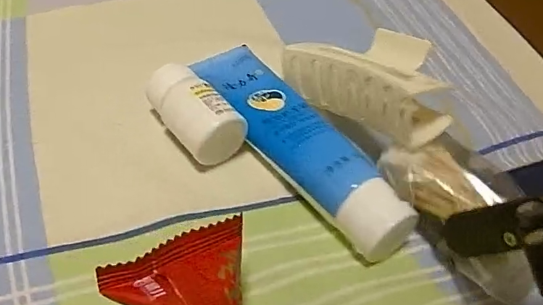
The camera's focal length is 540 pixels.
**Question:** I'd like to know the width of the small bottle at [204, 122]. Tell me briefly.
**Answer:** Somewhere near 2.7 centimetres.

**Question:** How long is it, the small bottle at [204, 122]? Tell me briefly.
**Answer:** 5.3 centimetres end to end.

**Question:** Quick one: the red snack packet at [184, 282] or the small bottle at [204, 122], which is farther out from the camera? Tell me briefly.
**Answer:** Farther: the small bottle

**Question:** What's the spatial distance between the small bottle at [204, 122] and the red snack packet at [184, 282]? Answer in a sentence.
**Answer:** That's roughly 9.3 centimetres.

